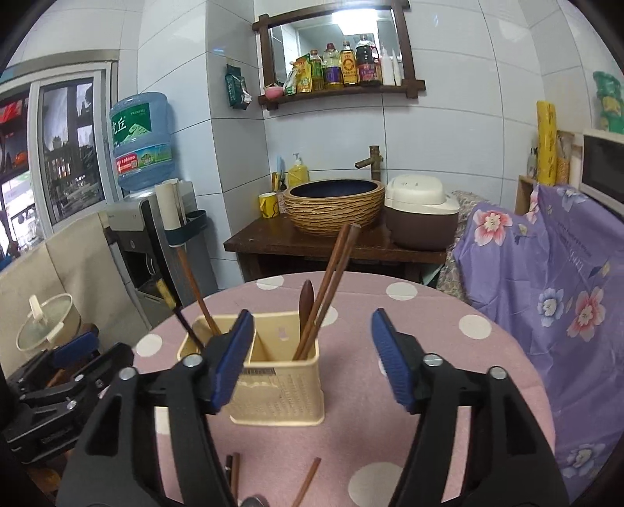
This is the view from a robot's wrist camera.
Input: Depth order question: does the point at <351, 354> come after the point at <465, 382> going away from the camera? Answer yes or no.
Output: yes
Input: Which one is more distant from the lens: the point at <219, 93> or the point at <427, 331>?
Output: The farther one is the point at <219, 93>.
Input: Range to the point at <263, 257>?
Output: That's 913 mm.
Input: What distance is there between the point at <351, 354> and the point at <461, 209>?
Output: It comes to 673 mm.
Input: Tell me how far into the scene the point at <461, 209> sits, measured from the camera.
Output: Its depth is about 731 mm.
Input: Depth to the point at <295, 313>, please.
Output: 253 mm.
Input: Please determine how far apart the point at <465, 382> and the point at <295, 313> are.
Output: I'd say 203 mm.
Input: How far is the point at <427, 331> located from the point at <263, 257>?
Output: ~671 mm
